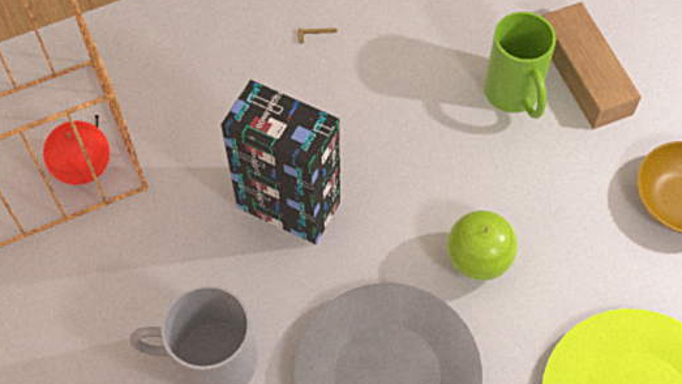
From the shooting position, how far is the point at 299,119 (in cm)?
104.0

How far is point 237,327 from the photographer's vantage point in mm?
1132

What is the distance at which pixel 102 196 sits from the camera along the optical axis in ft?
3.876

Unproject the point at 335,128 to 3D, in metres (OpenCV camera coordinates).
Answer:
(-0.005, -0.061, 1.045)

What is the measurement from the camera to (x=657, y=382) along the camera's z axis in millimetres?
1103

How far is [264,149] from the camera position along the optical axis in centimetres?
103.9

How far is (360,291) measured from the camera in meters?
1.134

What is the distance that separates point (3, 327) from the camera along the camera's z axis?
3.734 ft

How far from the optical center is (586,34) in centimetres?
125.1

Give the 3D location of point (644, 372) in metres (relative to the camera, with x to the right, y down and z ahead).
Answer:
(0.308, 0.183, 1.107)

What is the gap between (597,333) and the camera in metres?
1.118
